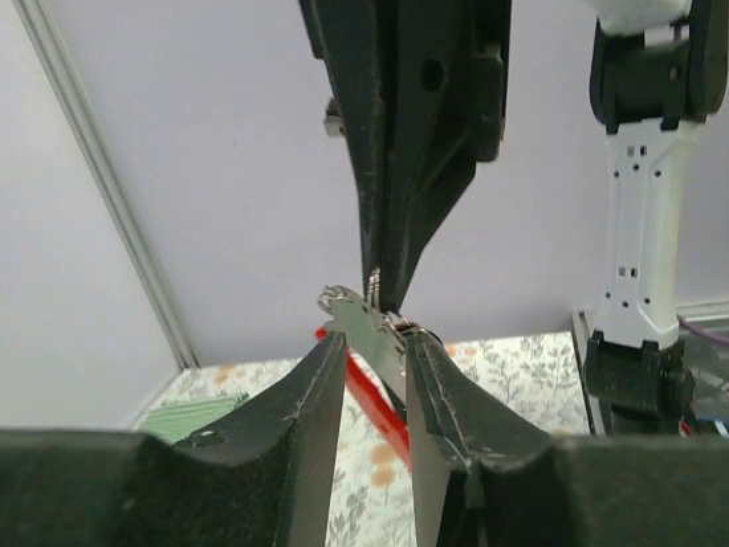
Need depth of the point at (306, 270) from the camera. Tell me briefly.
Depth: 0.905 m.
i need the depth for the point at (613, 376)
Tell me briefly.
About 0.459 m from the camera.
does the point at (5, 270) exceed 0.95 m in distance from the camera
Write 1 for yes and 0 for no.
0
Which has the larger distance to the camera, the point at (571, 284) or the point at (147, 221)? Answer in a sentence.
The point at (147, 221), it's more distant.
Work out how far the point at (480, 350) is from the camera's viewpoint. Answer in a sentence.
Its depth is about 0.787 m.
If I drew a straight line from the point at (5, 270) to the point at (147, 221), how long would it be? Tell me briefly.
Roughly 0.256 m in a straight line.
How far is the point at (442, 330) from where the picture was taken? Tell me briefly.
Around 0.876 m.
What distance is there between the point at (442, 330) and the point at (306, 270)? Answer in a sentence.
They're about 0.256 m apart.
